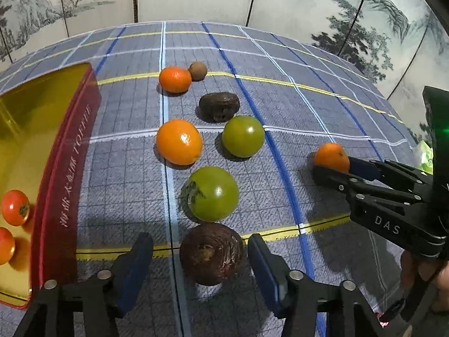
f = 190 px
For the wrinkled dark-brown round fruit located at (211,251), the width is 3.9 centimeters.
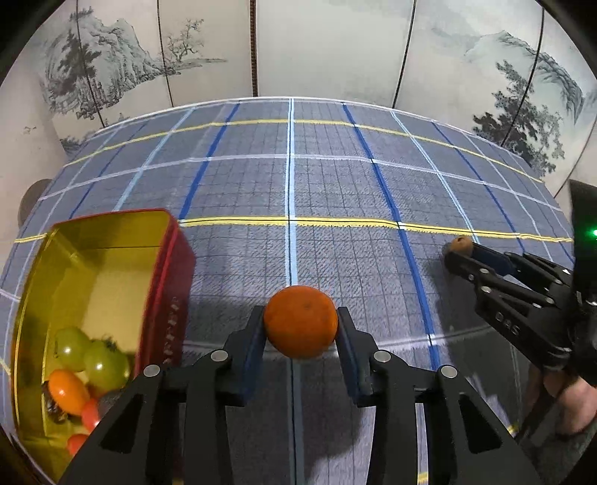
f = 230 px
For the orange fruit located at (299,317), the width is 3.4 centimeters.
